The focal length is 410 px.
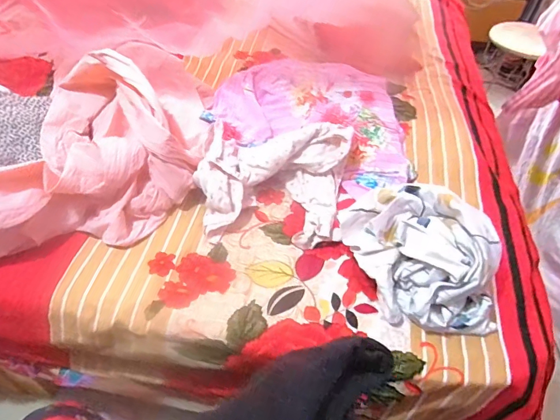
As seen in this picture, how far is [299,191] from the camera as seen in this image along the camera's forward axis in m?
0.68

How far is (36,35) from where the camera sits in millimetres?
947

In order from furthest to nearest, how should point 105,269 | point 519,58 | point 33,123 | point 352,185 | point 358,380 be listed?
point 519,58
point 33,123
point 352,185
point 105,269
point 358,380

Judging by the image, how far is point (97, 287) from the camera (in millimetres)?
564

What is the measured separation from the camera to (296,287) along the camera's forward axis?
57.8cm

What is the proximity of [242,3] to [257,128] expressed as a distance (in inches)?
22.50

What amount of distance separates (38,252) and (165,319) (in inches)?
8.98

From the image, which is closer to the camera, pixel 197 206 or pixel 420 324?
pixel 420 324

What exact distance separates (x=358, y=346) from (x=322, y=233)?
0.545ft

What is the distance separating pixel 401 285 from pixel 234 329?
0.763ft

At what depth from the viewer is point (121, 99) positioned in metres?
0.69

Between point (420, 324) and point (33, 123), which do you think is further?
point (33, 123)

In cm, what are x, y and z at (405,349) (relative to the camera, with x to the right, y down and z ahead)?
(16.0, 17.7, 52.5)

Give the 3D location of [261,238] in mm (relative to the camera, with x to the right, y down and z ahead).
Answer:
(-29, 44, 632)

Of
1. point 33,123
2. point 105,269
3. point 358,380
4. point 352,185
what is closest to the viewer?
point 358,380

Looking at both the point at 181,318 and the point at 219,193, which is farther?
the point at 219,193

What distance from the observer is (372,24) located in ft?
3.32

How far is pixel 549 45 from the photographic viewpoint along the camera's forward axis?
3.649 ft

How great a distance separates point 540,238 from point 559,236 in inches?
2.61

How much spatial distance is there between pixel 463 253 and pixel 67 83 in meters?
0.70

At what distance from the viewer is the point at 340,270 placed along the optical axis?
1.959ft

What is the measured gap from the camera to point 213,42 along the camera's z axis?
97.6 cm

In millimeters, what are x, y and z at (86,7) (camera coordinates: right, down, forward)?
(-465, -485, 959)
